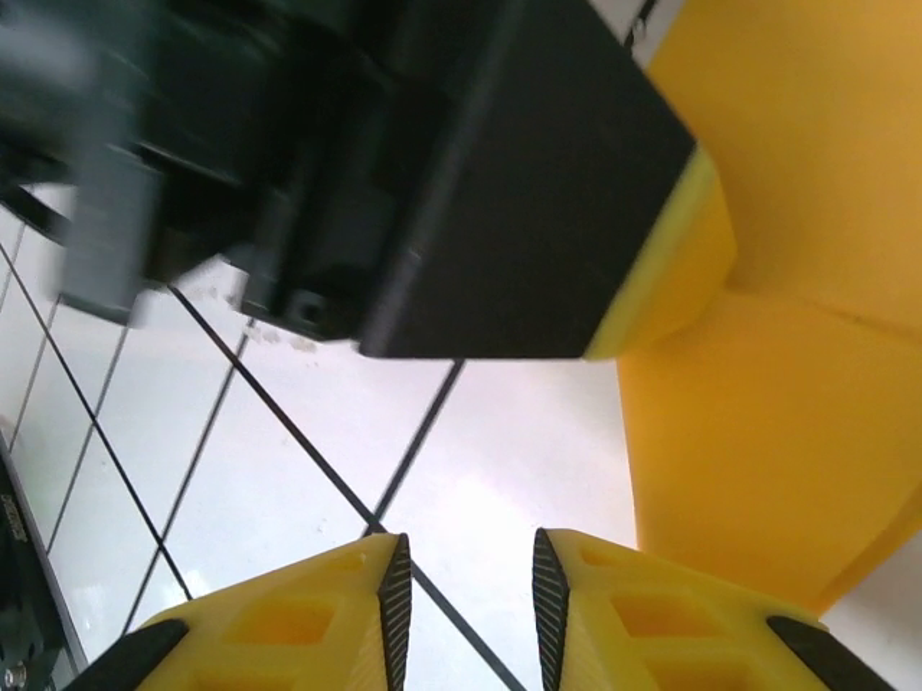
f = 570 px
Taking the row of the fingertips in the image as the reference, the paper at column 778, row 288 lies above it.
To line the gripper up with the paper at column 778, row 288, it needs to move 6.5 centimetres to the right.
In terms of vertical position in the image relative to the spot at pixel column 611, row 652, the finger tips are further up.
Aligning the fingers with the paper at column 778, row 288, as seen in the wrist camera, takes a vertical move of 3.1 centimetres up.
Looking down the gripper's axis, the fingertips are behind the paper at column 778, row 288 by 4.5 centimetres.
